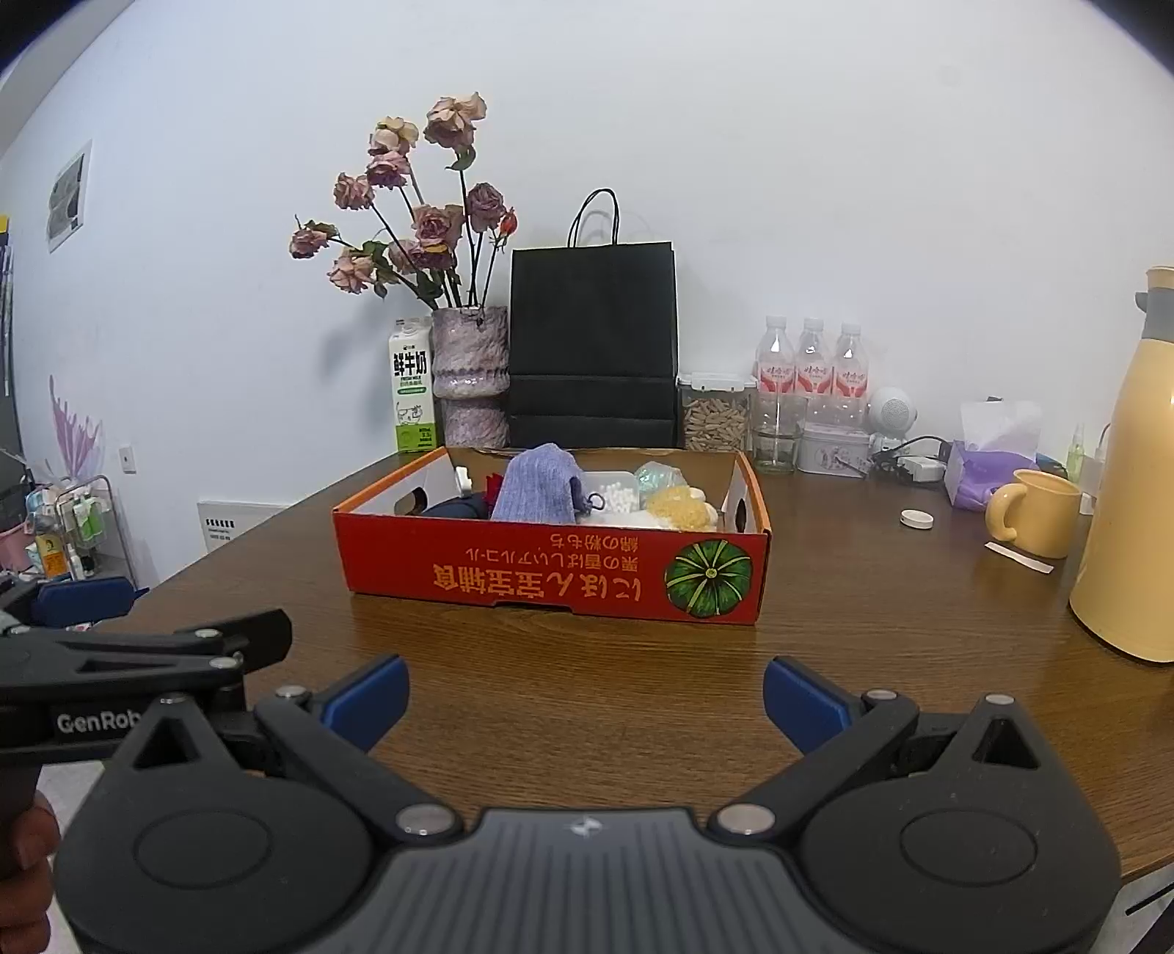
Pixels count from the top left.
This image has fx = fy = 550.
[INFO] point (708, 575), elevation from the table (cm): 4
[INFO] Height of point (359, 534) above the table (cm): 6
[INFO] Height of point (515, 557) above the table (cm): 5
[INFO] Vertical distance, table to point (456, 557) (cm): 4
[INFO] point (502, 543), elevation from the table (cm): 6
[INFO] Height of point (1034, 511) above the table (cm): 5
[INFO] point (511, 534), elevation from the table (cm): 6
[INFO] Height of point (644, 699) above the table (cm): 0
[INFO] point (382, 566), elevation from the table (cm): 3
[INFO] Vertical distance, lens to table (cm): 20
